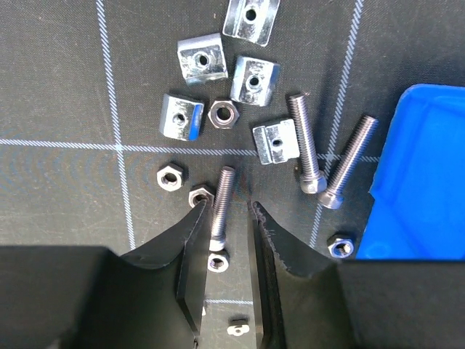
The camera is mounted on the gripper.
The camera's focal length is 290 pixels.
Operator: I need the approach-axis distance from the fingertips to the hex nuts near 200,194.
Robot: 0.3 inches
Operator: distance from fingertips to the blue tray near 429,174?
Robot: 3.5 inches
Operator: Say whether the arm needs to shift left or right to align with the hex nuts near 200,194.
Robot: left
